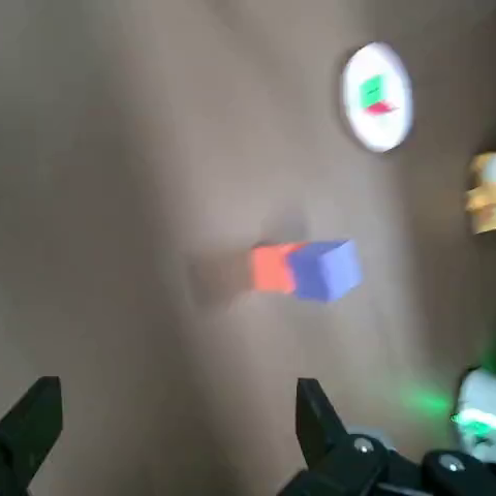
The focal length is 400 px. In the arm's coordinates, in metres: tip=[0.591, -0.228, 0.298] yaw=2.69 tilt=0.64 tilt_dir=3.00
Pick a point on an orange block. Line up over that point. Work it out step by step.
Orange block: at (271, 271)
Spot straight below the gripper: (27, 317)
Gap right in the image ≈ 0.297 m
Gap up in the image ≈ 0.050 m
Image right, in the arm's axes = (cos(yaw), sin(yaw)) = (cos(2.69), sin(2.69)) = (-0.900, 0.436)
Image up, in the arm's axes = (-sin(yaw), cos(yaw)) = (-0.436, -0.900)
Move = gap right · image right + gap up · image up = 0.297 · (-0.900, 0.436) + 0.050 · (-0.436, -0.900) = (-0.289, 0.084) m
New position = tip + move = (0.591, -0.228) + (-0.289, 0.084) = (0.302, -0.144) m
Length of the move = √((-0.289)² + 0.084²) = 0.301 m
Lined up before the move (within 0.02 m)? 0.301 ≥ 0.02, so no
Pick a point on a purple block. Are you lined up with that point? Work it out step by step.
Purple block: at (327, 271)
Spot straight below the gripper: (27, 317)
Gap right in the image ≈ 0.307 m
Gap up in the image ≈ 0.049 m
Image right, in the arm's axes = (cos(yaw), sin(yaw)) = (cos(2.69), sin(2.69)) = (-0.900, 0.436)
Image up, in the arm's axes = (-sin(yaw), cos(yaw)) = (-0.436, -0.900)
Move = gap right · image right + gap up · image up = 0.307 · (-0.900, 0.436) + 0.049 · (-0.436, -0.900) = (-0.298, 0.090) m
New position = tip + move = (0.591, -0.228) + (-0.298, 0.090) = (0.293, -0.138) m
Length of the move = √((-0.298)² + 0.090²) = 0.311 m
Lined up (within 0.02 m)? 0.311 ≥ 0.02, so no
